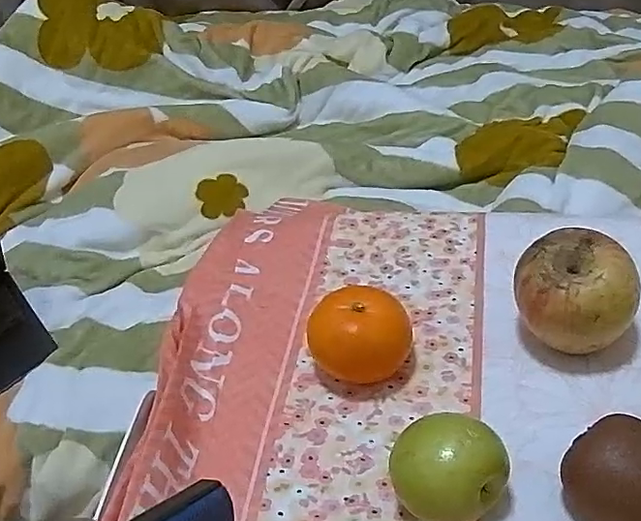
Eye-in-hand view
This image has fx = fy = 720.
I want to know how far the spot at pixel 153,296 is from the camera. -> The camera sees the spot at pixel 153,296 at a depth of 80.8 centimeters.
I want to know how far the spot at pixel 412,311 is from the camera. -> The camera sees the spot at pixel 412,311 at a depth of 45.0 centimeters.
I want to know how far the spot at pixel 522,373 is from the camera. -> The camera sees the spot at pixel 522,373 at a depth of 39.4 centimeters.
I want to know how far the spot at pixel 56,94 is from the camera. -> The camera sees the spot at pixel 56,94 at a depth of 112.9 centimeters.
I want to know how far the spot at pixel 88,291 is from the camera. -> The camera sees the spot at pixel 88,291 at a depth of 83.9 centimeters.
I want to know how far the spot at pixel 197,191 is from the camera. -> The camera sees the spot at pixel 197,191 at a depth of 89.6 centimeters.
